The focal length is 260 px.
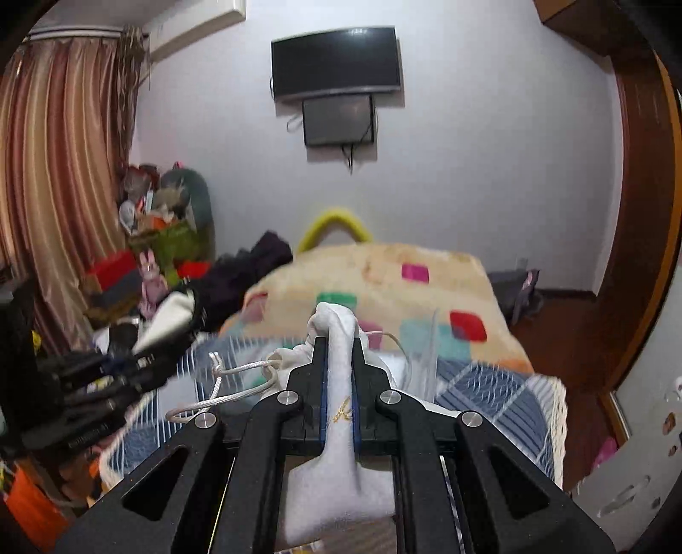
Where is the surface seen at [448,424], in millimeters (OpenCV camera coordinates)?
(35, 44, 68)

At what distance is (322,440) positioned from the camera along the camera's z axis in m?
0.067

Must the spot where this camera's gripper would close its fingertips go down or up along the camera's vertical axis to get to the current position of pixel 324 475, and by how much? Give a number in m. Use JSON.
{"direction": "down", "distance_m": 0.018}

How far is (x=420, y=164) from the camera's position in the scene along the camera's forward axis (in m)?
1.313

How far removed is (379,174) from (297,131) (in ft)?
1.778

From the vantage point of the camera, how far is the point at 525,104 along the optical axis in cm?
95.6

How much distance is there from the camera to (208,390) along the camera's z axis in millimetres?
313

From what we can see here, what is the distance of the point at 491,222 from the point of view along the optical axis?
137.0 cm

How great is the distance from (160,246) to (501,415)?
1706mm

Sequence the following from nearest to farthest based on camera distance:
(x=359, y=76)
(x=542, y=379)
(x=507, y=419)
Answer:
(x=507, y=419)
(x=542, y=379)
(x=359, y=76)

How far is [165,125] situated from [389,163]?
1.655 meters

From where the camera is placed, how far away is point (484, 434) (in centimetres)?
5.7

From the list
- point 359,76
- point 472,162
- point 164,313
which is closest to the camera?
point 164,313

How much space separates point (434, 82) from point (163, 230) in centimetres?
178.0

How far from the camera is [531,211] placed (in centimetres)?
126.0

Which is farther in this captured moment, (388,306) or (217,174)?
(217,174)

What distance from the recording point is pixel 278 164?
4.795 ft

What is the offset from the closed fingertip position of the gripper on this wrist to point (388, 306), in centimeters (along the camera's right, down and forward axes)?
(12.9, 1.7, 48.4)

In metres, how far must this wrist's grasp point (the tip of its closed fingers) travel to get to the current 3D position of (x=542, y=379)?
0.303

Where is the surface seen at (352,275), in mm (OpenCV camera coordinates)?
(51, -22, 724)

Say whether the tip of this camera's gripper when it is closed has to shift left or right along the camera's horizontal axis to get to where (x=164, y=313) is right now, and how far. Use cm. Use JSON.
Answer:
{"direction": "left", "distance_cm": 13.7}

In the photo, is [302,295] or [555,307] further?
[555,307]

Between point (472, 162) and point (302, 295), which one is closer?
point (302, 295)

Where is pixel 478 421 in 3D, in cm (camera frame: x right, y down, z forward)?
(4.3, 4.1, 6.2)

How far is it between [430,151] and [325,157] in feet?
1.968

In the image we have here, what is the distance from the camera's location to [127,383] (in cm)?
12.9

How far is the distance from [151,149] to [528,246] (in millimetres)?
2835
